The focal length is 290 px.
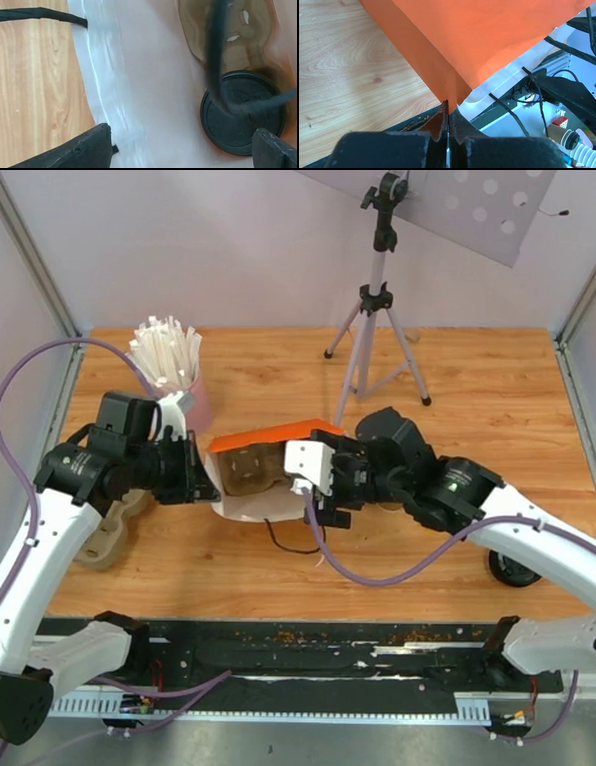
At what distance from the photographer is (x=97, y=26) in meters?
0.182

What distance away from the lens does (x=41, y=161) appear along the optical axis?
0.101m

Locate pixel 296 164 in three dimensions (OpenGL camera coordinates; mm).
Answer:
(47, -25, -84)

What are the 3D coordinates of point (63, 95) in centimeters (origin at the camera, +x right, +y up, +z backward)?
(-9.7, -1.4, -35.5)

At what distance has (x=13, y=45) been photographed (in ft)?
1.146

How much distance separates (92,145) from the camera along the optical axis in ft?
0.412

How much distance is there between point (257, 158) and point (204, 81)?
0.909ft

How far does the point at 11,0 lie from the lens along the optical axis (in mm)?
354

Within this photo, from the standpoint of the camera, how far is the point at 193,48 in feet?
1.273

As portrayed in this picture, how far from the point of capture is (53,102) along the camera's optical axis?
0.351 metres

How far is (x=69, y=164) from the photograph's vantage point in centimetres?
10.3

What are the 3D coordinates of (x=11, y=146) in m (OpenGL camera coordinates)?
(-0.147, -0.069, -0.336)

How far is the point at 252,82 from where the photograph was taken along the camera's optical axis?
0.345 meters

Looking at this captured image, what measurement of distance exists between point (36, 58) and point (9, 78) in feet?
0.115
